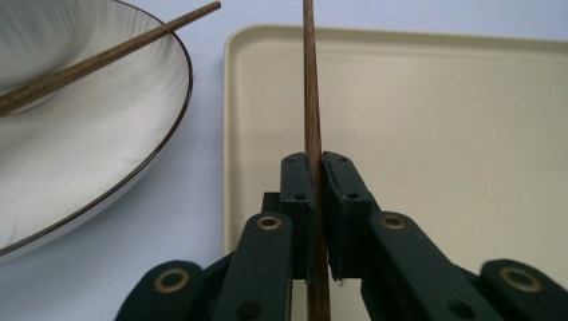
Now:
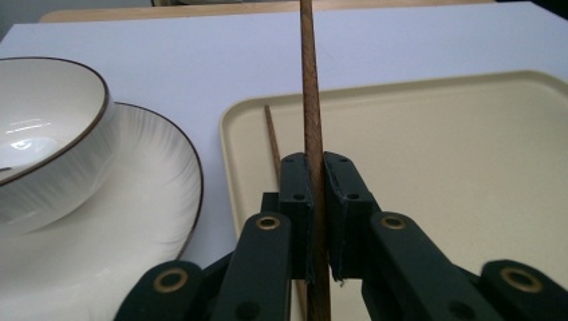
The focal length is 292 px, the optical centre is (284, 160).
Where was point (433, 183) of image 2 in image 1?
[477, 152]
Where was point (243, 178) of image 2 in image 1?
[243, 109]
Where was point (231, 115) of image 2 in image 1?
[240, 41]
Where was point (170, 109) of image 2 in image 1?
hidden
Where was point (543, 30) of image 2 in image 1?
out of view
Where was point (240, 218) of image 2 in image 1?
[230, 149]
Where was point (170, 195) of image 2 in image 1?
[150, 111]
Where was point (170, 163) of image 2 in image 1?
[157, 76]
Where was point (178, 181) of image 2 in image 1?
[163, 96]
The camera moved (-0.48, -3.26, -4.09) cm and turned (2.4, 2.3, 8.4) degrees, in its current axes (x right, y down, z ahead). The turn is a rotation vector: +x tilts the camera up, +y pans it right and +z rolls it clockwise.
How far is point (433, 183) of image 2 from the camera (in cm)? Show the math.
Match in image 1: (477, 152)
Lens distortion: small
With the camera's turn undone = (477, 152) rotated by (-2.4, -2.3, -8.4) degrees = (458, 138)
Parallax in y = 138 - 183 = -45 px
Pixels from centre = 138 - 160 = -22 px
Depth = (focal length * move down - pixels from centre * move ahead) / parallax = (292 * (-3.26) - (-22) * (-4.09)) / (-45) = (-951.92 - 89.98) / (-45) = -1041.9 / (-45) = 23.2 cm
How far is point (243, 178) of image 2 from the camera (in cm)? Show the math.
Match in image 1: (243, 109)
Lens distortion: small
With the camera's turn undone = (243, 109) rotated by (-2.4, -2.3, -8.4) degrees = (225, 129)
Parallax in y = 129 - 178 = -49 px
Pixels from centre = 129 - 160 = -31 px
Depth = (focal length * move down - pixels from centre * move ahead) / parallax = (292 * (-3.26) - (-31) * (-4.09)) / (-49) = (-951.92 - 126.79) / (-49) = -1078.71 / (-49) = 22.0 cm
